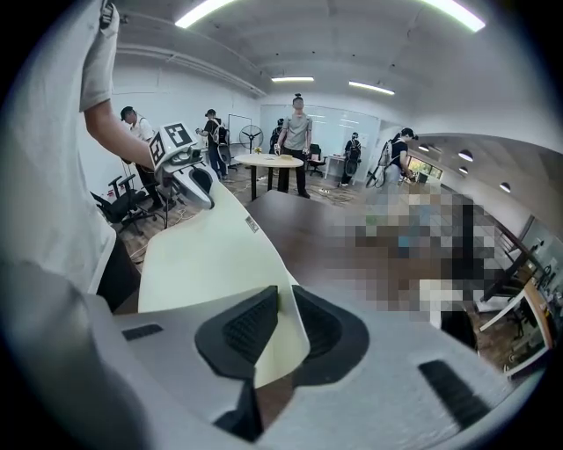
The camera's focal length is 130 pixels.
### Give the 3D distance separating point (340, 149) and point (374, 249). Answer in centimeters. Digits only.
486.1

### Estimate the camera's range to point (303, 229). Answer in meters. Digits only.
0.439

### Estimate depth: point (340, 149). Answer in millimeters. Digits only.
4101

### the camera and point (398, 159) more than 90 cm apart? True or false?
true

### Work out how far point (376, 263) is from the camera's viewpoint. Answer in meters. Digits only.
0.329

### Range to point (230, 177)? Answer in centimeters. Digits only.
335.7

